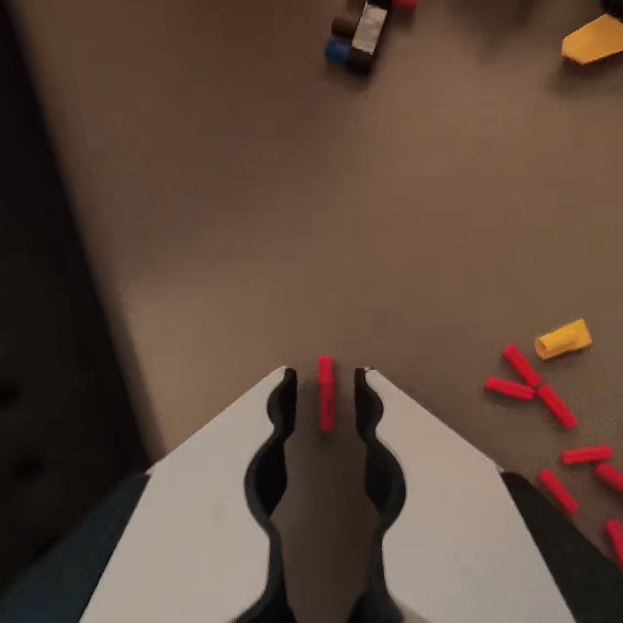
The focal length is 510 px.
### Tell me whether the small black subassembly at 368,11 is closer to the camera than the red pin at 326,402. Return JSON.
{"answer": false}

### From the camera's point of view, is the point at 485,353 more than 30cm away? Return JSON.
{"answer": false}

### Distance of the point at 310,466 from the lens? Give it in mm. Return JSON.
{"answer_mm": 155}

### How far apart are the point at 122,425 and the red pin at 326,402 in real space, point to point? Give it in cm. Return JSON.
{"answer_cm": 6.2}

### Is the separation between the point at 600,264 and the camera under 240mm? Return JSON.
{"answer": true}

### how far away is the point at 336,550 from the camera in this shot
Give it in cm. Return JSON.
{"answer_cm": 14.6}

